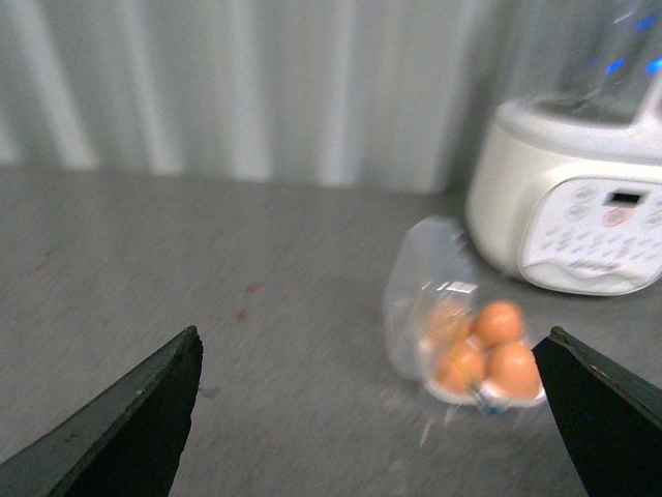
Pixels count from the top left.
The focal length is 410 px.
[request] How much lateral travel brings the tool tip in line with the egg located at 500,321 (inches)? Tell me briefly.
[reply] I'd say 5.3 inches right.
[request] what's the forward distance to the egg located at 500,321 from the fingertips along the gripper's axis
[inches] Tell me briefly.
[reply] Close to 7.6 inches.
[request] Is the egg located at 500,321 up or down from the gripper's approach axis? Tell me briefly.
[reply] Move the gripper down.
